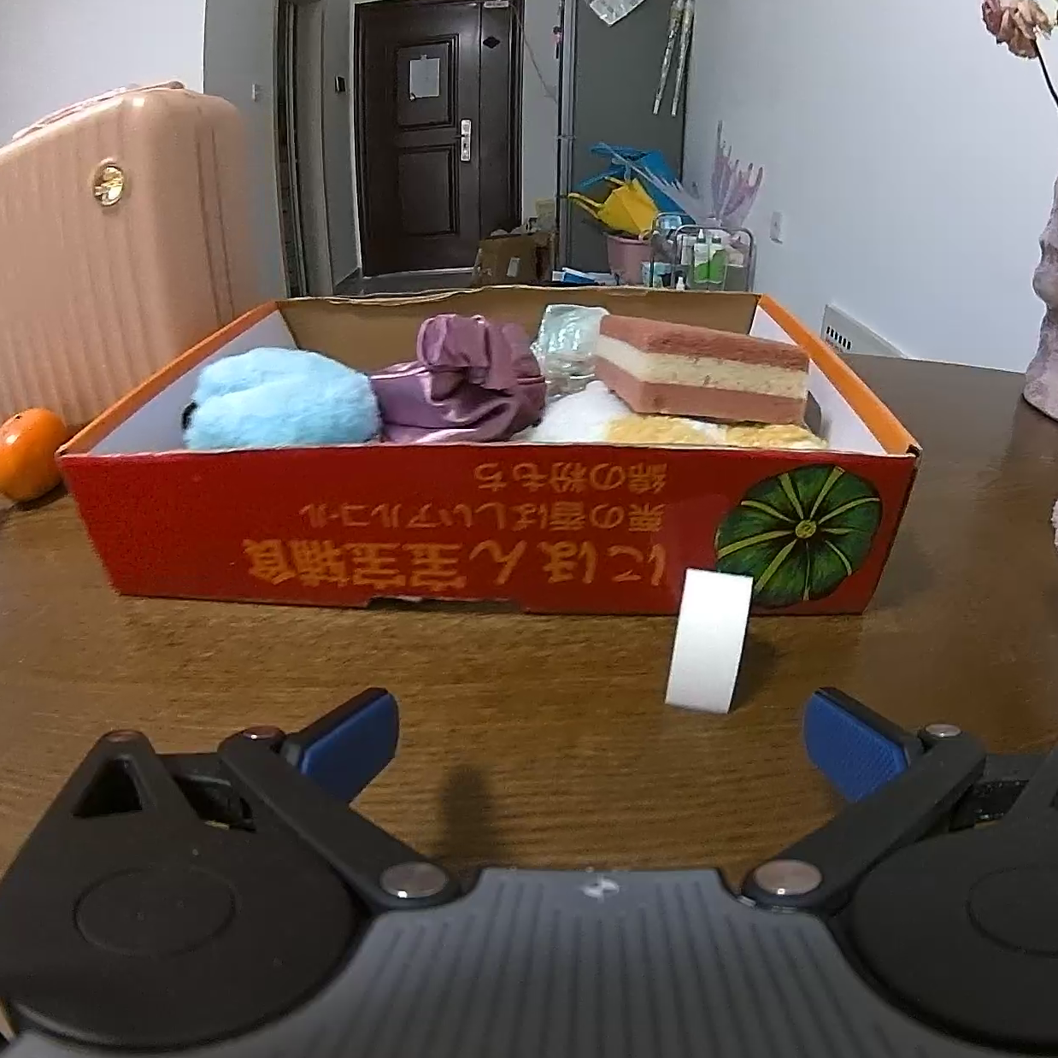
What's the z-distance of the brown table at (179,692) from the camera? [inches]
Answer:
7.3 in
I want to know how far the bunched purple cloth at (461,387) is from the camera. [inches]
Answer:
10.3 in
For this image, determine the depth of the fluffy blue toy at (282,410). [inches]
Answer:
8.7 in
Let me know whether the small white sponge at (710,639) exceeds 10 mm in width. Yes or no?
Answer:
yes
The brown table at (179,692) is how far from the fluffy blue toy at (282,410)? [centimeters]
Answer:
11.3 cm
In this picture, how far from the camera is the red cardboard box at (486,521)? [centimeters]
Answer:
20.3 cm
